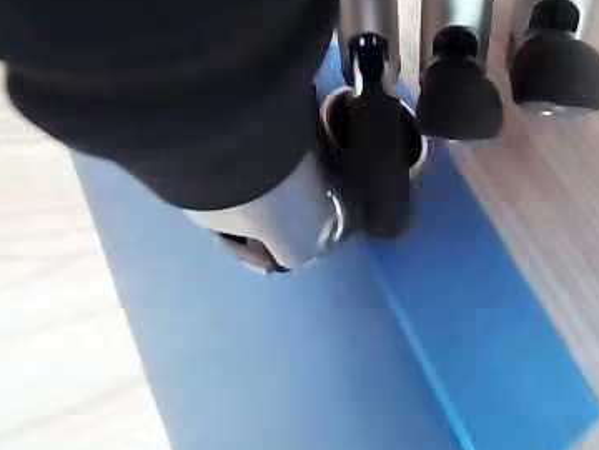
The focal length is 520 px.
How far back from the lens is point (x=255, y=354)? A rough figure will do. Its depth is about 15 cm.
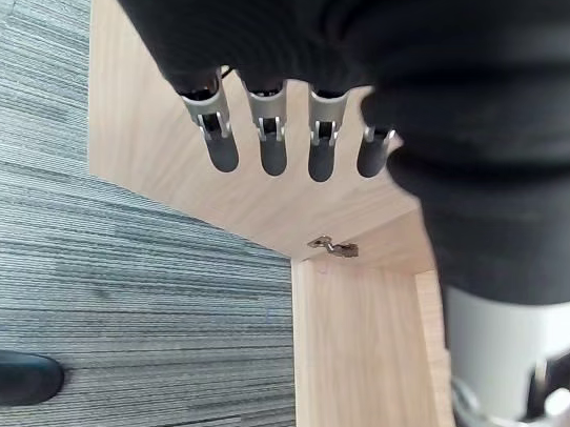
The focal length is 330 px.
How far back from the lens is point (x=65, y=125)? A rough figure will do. Its depth is about 48 cm.
